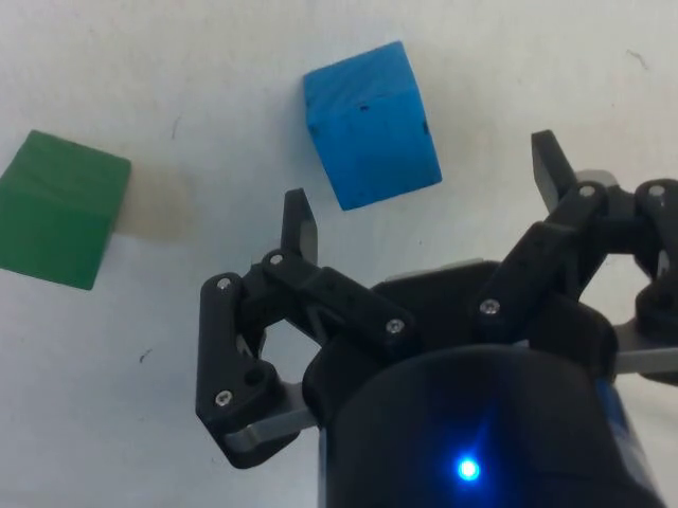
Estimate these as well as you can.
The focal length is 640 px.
The camera sees the blue cube at a depth of 27.3 cm.
From the image, the width of the blue cube is estimated at 4.9 cm.
